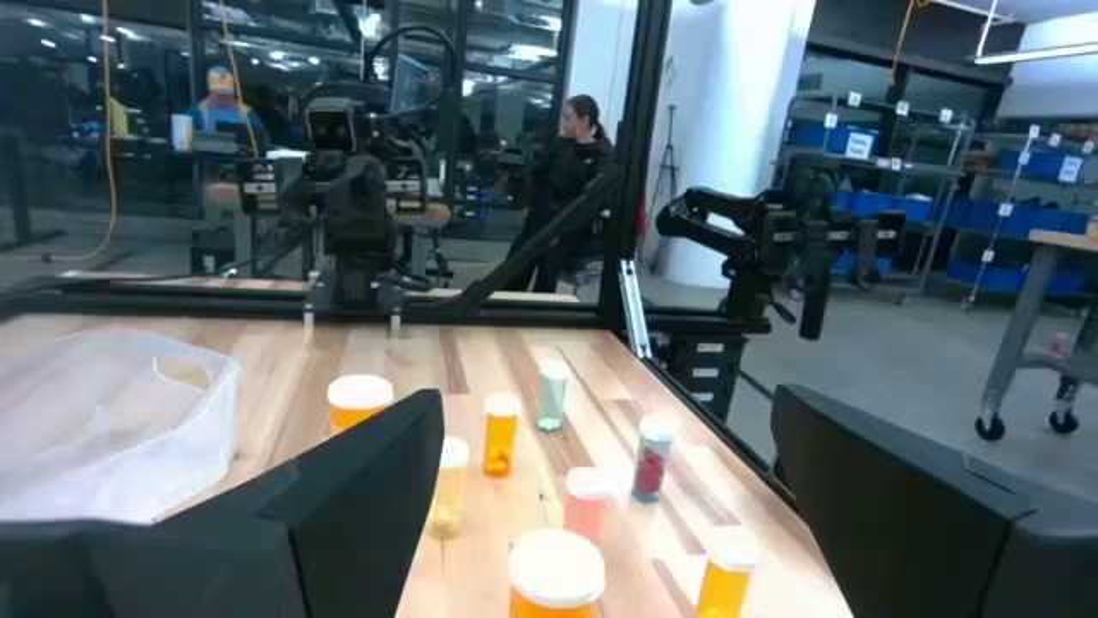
Input: Tell me the width of the round white cap at pixel x=733, y=548 in the real world.
Output: 27 mm
Input: For this photo, is the round white cap at pixel x=733, y=548 or the pink bottle at pixel x=585, y=481 closer to the camera?
Output: the round white cap
Input: Find the distance between the pink bottle at pixel x=585, y=481 and the round white cap at pixel x=733, y=548.
Output: 91 mm
